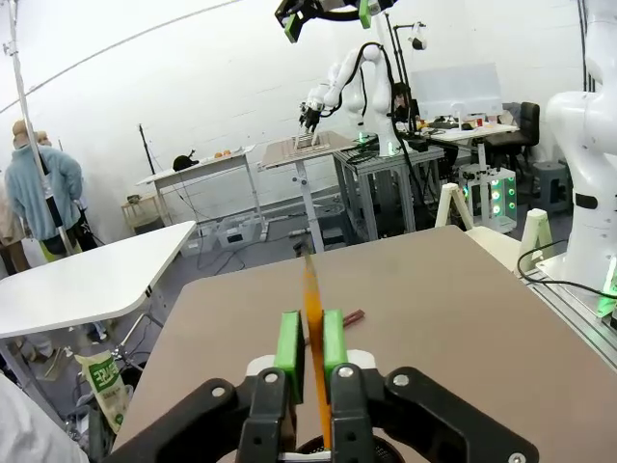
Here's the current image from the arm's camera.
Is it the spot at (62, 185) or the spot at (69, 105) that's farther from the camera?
the spot at (69, 105)
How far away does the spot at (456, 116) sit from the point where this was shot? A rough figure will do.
215 cm
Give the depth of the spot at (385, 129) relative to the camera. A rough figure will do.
213 cm
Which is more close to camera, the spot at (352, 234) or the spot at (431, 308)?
the spot at (431, 308)
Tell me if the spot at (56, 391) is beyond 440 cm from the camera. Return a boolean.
false
